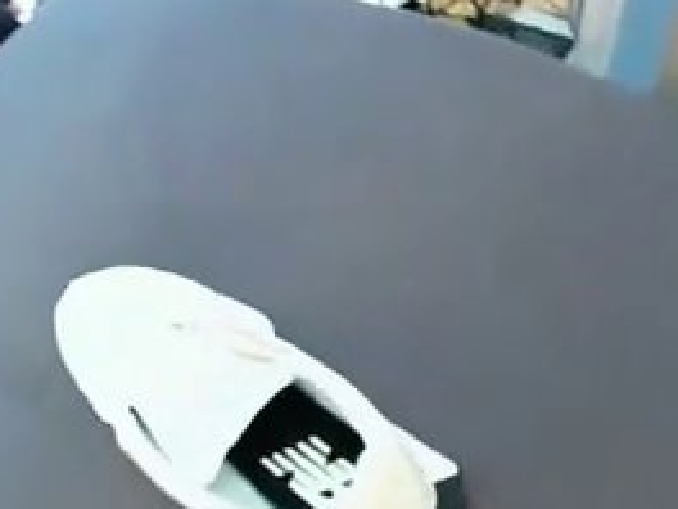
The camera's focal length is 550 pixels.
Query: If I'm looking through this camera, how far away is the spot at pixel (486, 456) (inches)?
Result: The depth is 11.0 inches.
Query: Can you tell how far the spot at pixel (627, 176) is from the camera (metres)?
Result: I'd say 0.359 metres.
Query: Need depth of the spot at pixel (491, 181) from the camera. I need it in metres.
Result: Maybe 0.378 metres.
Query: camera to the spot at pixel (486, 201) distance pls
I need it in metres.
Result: Depth: 0.370 metres.
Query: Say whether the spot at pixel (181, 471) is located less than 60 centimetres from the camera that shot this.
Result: yep
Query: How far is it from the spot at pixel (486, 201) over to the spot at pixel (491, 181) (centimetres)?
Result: About 1.9 centimetres, straight-line.
